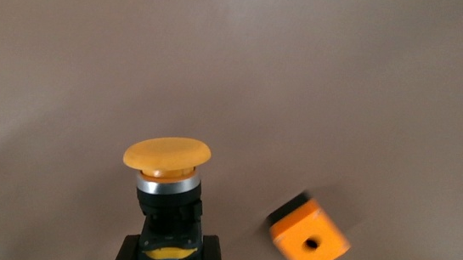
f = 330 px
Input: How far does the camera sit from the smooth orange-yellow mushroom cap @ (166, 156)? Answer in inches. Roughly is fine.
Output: Maybe 5 inches.
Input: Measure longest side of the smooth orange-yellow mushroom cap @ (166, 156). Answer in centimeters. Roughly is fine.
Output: I'd guess 4 centimeters.
